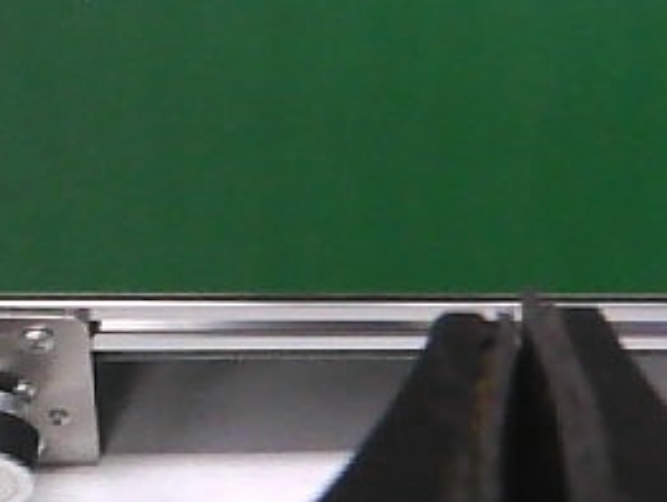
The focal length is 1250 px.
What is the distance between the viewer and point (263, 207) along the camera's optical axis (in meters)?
0.345

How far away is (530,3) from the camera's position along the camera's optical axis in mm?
406

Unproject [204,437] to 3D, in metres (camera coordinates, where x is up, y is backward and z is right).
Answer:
(-0.053, -0.380, -0.036)

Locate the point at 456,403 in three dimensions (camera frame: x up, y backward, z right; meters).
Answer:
(-0.012, -0.098, 0.010)

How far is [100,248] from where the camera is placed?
13.15 inches

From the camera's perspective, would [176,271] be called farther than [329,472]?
No

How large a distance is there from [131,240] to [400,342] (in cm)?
7.5

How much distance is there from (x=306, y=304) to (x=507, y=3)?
0.457ft

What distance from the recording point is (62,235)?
336mm

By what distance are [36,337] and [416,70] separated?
135 millimetres

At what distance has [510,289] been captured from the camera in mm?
329

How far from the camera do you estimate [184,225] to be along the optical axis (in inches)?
13.38

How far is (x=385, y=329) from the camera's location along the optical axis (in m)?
0.332

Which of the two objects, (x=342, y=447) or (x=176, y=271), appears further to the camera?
(x=342, y=447)

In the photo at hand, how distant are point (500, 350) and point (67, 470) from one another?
284 millimetres

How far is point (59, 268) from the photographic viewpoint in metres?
0.329

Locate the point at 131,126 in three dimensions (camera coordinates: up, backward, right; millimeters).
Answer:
(36, -363, -57)

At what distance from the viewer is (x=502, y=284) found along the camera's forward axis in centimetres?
33.0

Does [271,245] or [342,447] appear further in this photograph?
[342,447]

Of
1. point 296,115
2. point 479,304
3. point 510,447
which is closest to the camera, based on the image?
point 510,447

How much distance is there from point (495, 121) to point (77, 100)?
12.0 cm

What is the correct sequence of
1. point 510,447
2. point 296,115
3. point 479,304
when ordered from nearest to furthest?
point 510,447
point 479,304
point 296,115

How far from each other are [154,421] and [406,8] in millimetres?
148
